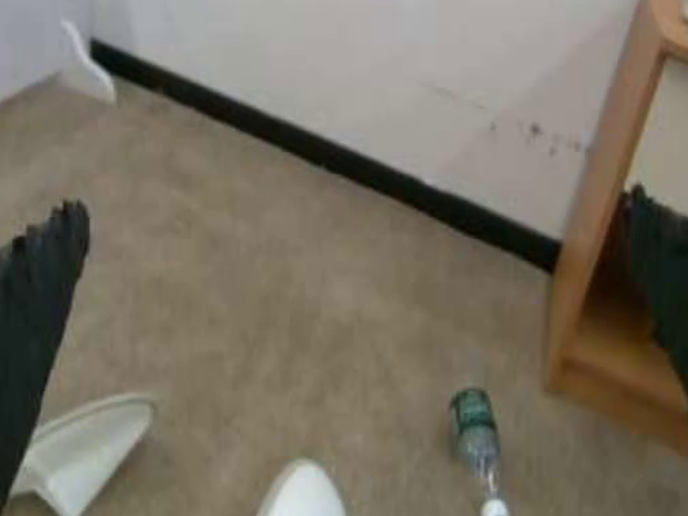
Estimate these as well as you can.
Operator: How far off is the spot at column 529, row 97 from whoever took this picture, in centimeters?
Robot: 123.3
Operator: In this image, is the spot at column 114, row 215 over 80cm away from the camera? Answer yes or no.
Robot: yes
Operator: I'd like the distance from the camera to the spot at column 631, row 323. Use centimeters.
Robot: 110.5
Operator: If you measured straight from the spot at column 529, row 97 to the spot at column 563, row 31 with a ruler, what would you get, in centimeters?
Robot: 10.5
